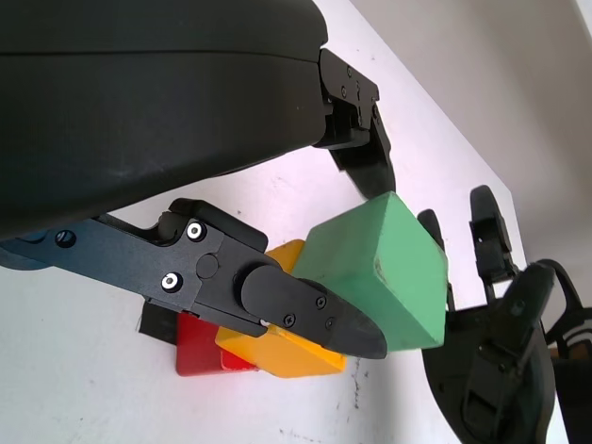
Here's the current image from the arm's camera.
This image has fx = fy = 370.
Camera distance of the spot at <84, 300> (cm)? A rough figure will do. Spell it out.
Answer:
nineteen centimetres
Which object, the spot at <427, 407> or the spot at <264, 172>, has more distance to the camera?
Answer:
the spot at <427, 407>
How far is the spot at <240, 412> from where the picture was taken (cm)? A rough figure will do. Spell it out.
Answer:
twenty-three centimetres
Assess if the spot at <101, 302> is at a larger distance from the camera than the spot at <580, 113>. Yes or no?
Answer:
no
